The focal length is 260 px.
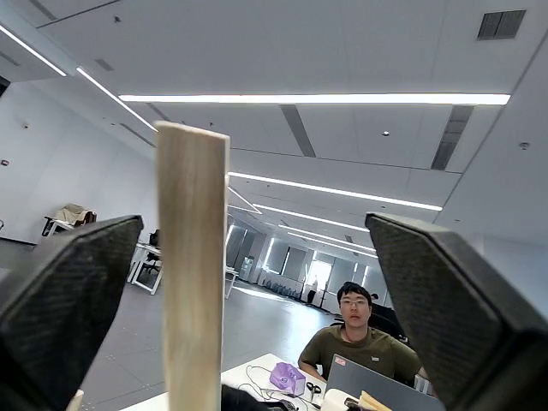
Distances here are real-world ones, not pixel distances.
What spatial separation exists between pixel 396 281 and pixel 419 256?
0.049 feet

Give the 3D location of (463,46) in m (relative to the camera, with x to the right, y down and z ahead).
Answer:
(1.106, -0.973, 1.478)

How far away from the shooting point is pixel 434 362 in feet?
0.198

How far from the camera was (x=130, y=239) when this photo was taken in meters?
0.091

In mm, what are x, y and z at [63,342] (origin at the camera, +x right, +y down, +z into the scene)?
(-45, 27, 56)

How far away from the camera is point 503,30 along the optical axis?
1.326 metres

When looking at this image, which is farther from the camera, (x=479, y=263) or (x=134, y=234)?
(x=134, y=234)

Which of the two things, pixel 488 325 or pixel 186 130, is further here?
pixel 186 130

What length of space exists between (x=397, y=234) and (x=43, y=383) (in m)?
0.089

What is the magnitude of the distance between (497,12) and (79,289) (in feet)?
6.498

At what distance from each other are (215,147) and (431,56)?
2.041m

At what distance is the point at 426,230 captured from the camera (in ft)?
0.213

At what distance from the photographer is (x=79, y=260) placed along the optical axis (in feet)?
0.204

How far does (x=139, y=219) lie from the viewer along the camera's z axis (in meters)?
0.100

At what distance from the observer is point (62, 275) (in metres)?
0.057

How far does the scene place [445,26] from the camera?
4.644 feet

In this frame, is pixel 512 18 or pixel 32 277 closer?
pixel 32 277

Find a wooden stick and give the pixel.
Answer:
(193, 273)
